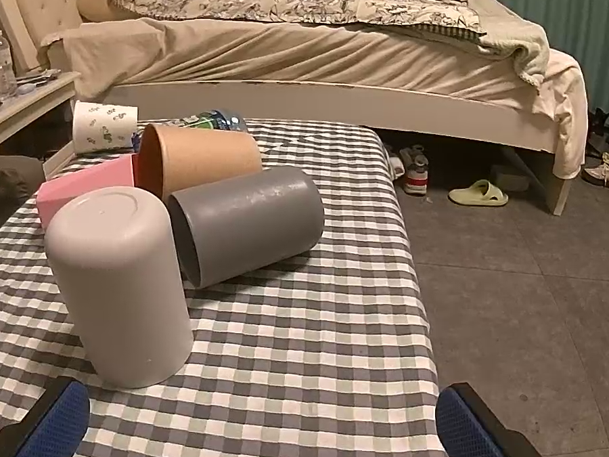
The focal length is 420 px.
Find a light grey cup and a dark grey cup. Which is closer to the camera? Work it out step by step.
Light grey cup: at (122, 287), depth: about 19.4 cm
Dark grey cup: at (249, 223), depth: about 27.8 cm
Comparison: 19.4 < 27.8
Closer: light grey cup
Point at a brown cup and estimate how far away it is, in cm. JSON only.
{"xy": [196, 158], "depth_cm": 30.7}
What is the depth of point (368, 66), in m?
1.17
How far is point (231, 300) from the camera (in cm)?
29.4
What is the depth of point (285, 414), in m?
0.22
